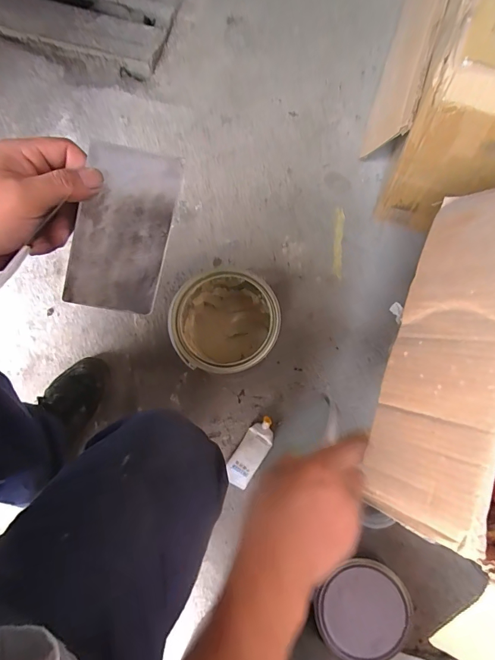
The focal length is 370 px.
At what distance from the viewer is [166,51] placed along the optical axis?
2.606 ft

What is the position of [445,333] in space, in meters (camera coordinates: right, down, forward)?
(0.208, 0.004, 0.393)

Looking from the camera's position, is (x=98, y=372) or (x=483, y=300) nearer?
(x=483, y=300)

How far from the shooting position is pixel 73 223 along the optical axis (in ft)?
0.974

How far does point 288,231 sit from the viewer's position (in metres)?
0.737

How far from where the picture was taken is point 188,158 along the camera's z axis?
0.748 metres

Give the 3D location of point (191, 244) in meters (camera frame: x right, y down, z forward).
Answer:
(-0.110, -0.168, 0.738)

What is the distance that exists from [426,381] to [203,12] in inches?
34.71

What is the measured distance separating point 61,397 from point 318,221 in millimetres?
574

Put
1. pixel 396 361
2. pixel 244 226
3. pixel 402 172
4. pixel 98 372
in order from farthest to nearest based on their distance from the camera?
pixel 244 226
pixel 98 372
pixel 402 172
pixel 396 361

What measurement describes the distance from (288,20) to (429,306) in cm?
79.9

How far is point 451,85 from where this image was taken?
1.439ft

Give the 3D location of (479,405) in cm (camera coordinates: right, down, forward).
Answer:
(21.1, 6.9, 34.0)

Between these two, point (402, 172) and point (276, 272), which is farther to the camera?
point (276, 272)

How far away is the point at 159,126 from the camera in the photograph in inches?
30.34

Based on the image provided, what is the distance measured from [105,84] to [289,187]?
0.449 metres

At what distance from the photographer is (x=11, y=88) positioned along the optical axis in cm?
77.2

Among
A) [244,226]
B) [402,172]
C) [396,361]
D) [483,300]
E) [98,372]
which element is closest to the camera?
[483,300]

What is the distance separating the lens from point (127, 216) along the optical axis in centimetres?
30.5

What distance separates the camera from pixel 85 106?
783mm

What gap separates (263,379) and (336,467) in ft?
1.304

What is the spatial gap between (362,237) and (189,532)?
592 mm

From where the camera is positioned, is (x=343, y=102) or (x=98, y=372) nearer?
(x=98, y=372)
